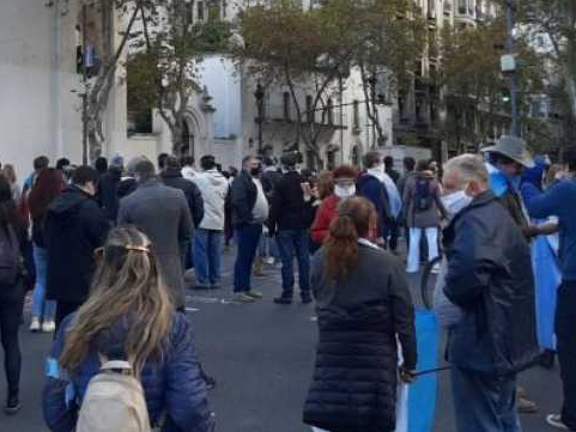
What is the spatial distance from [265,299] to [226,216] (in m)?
5.68

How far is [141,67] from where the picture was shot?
109ft

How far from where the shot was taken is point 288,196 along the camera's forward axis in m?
11.9

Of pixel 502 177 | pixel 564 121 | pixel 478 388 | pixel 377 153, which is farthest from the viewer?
pixel 564 121

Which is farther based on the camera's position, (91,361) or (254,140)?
(254,140)

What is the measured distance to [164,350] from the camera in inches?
130

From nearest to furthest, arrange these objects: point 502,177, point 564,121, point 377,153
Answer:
point 502,177 < point 377,153 < point 564,121

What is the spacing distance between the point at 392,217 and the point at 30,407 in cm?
822

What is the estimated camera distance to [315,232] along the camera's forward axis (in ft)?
33.1

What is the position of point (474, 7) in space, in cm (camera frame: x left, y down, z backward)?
(-1467, -1639, -7160)

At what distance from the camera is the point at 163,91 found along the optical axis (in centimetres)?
3397

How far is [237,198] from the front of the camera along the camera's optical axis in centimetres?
1290

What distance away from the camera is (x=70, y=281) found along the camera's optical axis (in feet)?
22.3

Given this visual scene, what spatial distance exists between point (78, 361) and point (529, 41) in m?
42.5

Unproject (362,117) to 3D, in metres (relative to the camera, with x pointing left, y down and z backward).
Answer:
(-4.82, -6.40, -59.20)

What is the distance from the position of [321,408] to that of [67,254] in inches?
130

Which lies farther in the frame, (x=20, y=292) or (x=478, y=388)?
(x=20, y=292)

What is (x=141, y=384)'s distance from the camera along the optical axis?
130 inches

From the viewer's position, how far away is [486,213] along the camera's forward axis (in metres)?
4.70

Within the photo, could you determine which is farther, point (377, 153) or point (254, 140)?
point (254, 140)

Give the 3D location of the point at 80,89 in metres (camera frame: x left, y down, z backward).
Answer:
(7.76, -4.75, -33.73)

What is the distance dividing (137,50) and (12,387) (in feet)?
112

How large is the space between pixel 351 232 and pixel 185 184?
727 centimetres
